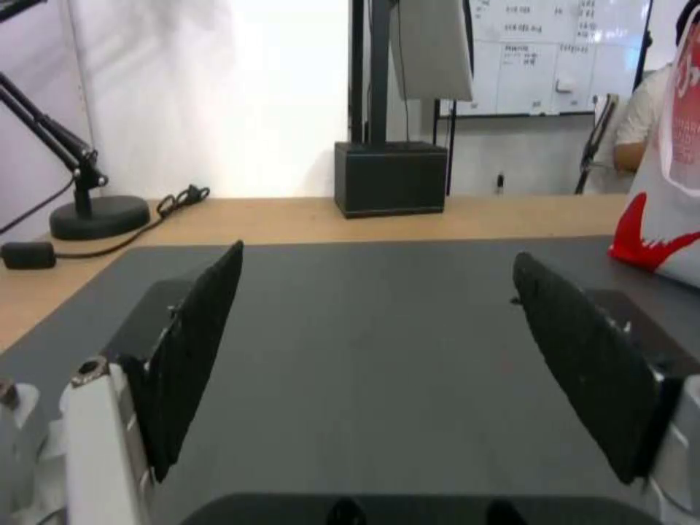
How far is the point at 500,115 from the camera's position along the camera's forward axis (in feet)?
9.004

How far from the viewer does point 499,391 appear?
292 mm

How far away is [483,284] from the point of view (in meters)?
0.450

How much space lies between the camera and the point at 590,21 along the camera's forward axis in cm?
261.8

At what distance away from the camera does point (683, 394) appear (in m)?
0.072

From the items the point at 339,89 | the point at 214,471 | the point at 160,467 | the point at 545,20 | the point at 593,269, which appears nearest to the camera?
the point at 160,467

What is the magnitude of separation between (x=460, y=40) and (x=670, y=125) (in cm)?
135.7

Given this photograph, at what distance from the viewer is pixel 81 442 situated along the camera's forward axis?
0.206ft

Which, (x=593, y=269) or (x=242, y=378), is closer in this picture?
(x=242, y=378)

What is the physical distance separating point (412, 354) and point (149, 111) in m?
0.687

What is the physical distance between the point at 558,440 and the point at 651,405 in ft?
0.681

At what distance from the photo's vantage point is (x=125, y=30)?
2.263ft

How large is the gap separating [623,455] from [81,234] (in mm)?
689

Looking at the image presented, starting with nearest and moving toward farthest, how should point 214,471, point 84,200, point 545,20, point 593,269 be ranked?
point 214,471
point 593,269
point 84,200
point 545,20

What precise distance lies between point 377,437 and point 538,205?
2.164 feet

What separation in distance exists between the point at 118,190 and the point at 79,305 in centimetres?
44.9

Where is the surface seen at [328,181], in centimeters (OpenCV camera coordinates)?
(-4.8, -13.5, 79.4)

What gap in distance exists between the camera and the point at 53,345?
0.330 m

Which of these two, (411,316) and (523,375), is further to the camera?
(411,316)

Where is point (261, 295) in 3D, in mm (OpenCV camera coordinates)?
(-104, 30, 419)

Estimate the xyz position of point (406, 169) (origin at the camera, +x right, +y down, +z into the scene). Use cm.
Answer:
(10.5, -12.9, 65.8)

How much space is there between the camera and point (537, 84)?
2.701 meters

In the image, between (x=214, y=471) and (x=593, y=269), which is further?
(x=593, y=269)
